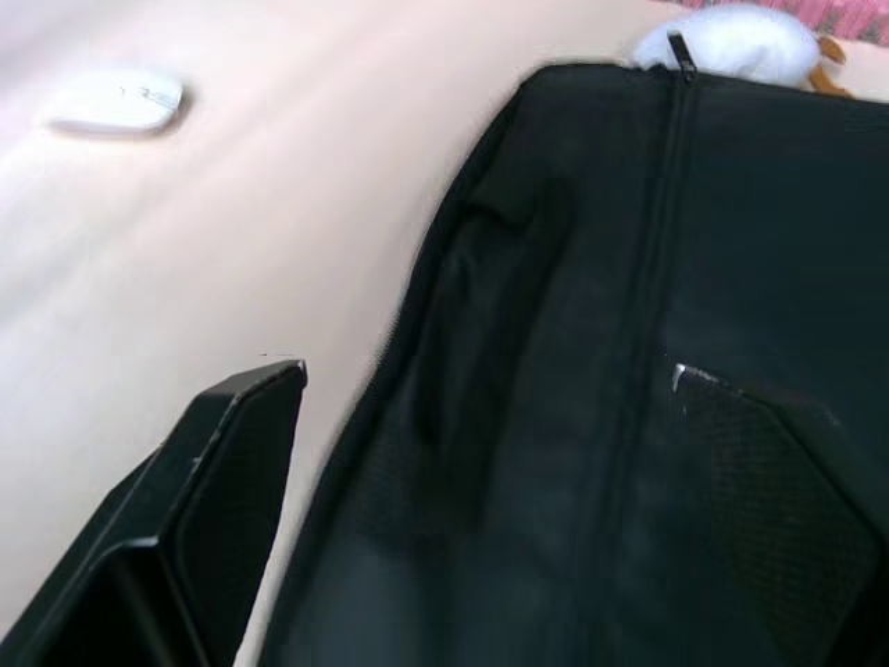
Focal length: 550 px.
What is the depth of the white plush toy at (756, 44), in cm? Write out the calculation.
Real size ≈ 11.3 cm
Edge pixels: (654, 30), (844, 57)
Size in the image = √((844 − 654)² + (57 − 30)²) = 192 px
Distance = focal length × real size ÷ size in the image = 550 × 11.3 ÷ 192 = 32.4 cm
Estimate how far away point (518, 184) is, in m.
0.258
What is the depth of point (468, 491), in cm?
19.3
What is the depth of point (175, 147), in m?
0.348
